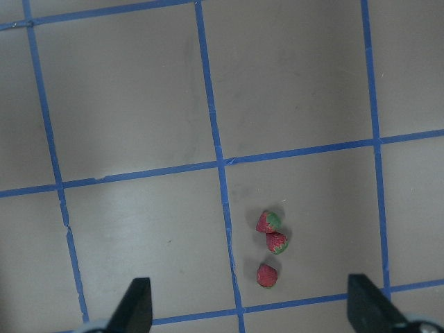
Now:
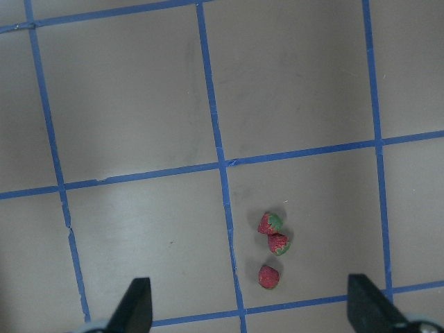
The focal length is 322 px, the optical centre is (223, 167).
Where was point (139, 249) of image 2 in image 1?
[138, 248]
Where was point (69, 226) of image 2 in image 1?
[67, 225]
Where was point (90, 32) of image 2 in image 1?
[88, 31]
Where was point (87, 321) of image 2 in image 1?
[85, 320]
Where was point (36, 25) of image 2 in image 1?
[34, 23]
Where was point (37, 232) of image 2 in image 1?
[35, 230]
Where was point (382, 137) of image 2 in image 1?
[380, 136]
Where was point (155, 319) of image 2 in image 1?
[154, 318]
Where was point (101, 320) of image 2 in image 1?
[101, 319]
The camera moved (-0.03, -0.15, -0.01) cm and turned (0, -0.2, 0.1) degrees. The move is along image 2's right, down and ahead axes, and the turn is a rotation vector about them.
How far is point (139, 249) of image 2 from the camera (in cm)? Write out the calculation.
Same point in image 1: (138, 248)
Lens distortion: small
With the camera's turn undone = (138, 248) rotated by (0, 0.2, -0.1) degrees = (139, 248)
Parallax in y = 248 - 249 = -1 px, too small to triangulate
Estimated depth ≈ 49.7 cm
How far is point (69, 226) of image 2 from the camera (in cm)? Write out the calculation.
Same point in image 1: (67, 225)
Lens distortion: small
With the camera's turn undone = (67, 225) rotated by (0, 0.2, -0.1) degrees = (68, 225)
Parallax in x = 68 - 69 = -1 px, too small to triangulate
Estimated depth ≈ 49.1 cm
